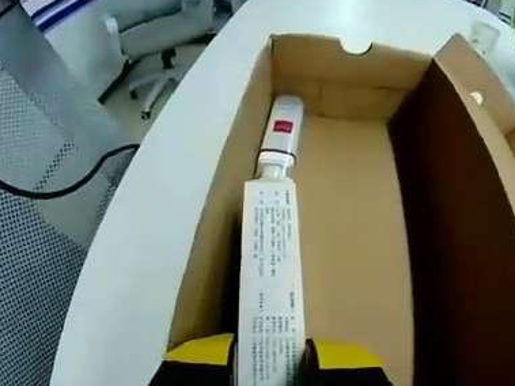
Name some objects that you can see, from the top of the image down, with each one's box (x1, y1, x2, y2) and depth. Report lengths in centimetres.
clear plastic cup: [467, 22, 500, 58], 40.9 cm
white tube: [257, 95, 304, 179], 21.5 cm

